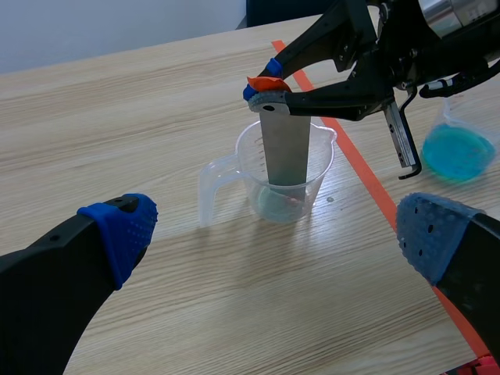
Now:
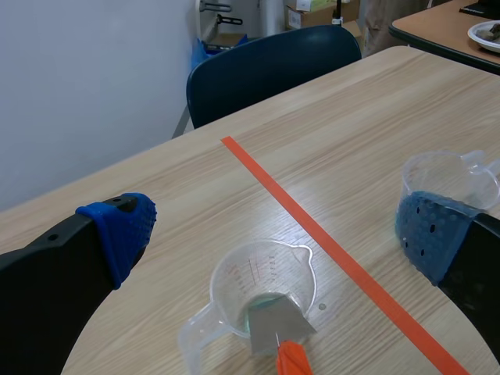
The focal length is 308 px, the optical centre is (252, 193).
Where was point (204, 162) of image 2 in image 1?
[250, 58]
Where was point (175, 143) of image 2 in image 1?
[226, 36]
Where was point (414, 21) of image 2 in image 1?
out of view
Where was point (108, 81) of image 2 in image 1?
out of view
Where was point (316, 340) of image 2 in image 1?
[318, 223]
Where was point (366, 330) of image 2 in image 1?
[364, 226]
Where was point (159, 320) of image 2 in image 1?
[182, 177]
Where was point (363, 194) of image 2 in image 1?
hidden
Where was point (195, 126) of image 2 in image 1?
[248, 25]
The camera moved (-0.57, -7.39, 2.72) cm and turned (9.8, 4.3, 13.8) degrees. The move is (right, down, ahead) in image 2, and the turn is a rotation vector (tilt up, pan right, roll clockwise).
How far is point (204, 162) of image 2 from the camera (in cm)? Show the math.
Same point in image 1: (250, 58)
Lens distortion: small
Without the rotation = (250, 58) rotated by (-9.8, -4.3, -13.8) degrees = (203, 123)
Parallax in y = 123 - 162 = -39 px
Pixels from centre = 123 - 193 = -70 px
Depth = (focal length × move down - pixels from centre × move ahead) / parallax = (308 × (-7.39) - (-70) × 2.72) / (-39) = (-2276.12 - (-190.4)) / (-39) = -2085.72 / (-39) = 53.5 cm
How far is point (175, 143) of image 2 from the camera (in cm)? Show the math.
Same point in image 1: (226, 36)
Lens distortion: small
Without the rotation = (226, 36) rotated by (-9.8, -4.3, -13.8) degrees = (176, 108)
Parallax in y = 108 - 143 = -35 px
Pixels from centre = 108 - 193 = -85 px
Depth = (focal length × move down - pixels from centre × move ahead) / parallax = (308 × (-7.39) - (-85) × 2.72) / (-35) = (-2276.12 - (-231.2)) / (-35) = -2044.92 / (-35) = 58.4 cm
